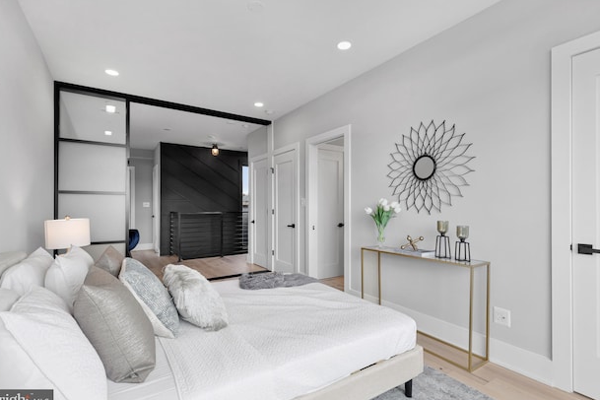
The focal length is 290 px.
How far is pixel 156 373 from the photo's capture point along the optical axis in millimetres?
1194

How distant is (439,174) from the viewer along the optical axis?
264 centimetres

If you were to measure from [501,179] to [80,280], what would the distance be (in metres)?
2.84

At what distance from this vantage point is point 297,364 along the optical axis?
1325mm

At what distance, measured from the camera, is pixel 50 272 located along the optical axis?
145 centimetres

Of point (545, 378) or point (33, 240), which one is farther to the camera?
point (33, 240)

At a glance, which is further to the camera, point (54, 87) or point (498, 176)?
point (54, 87)

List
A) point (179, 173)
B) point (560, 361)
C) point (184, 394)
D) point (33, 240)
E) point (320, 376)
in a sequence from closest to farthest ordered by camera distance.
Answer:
point (184, 394)
point (320, 376)
point (560, 361)
point (33, 240)
point (179, 173)

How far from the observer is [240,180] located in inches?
299

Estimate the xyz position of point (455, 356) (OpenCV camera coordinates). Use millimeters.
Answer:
(1257, 1262, 2347)

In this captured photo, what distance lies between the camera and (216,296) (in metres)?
1.72

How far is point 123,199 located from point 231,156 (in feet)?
12.8

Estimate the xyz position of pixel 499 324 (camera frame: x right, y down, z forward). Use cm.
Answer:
(153, 96, 223)

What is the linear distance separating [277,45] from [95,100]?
8.47 ft

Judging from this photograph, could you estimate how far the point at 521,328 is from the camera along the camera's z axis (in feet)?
6.91

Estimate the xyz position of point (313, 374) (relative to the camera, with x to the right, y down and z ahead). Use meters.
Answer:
(0.06, 0.82, 1.36)

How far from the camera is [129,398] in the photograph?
3.42 feet

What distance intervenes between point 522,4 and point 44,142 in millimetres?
4397

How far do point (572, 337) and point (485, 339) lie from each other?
22.4 inches

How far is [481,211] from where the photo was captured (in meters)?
2.35

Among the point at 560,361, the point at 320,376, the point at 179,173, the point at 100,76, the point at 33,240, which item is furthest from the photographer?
the point at 179,173

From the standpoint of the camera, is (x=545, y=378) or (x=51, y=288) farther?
(x=545, y=378)

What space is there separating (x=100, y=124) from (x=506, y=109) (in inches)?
173
